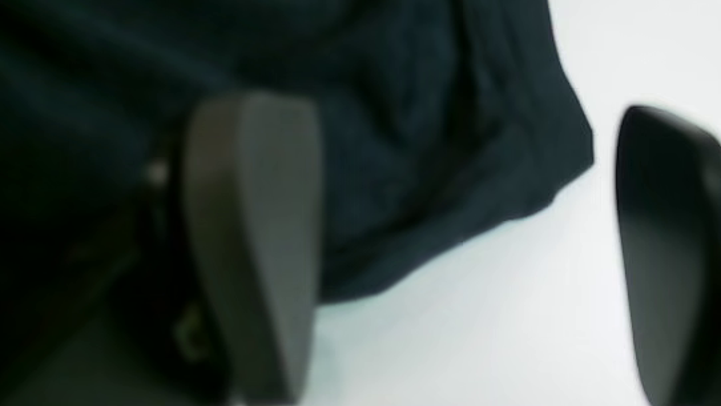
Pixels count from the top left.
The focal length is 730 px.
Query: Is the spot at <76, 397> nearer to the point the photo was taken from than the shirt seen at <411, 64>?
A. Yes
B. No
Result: A. Yes
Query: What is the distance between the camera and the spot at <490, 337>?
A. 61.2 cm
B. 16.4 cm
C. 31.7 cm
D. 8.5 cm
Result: B. 16.4 cm
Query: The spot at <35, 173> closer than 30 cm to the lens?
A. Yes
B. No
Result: A. Yes
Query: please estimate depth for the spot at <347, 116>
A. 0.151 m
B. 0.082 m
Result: A. 0.151 m
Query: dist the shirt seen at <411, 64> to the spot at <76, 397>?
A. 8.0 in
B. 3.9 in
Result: B. 3.9 in
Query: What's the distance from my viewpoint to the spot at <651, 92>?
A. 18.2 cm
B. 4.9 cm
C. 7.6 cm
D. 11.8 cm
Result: A. 18.2 cm
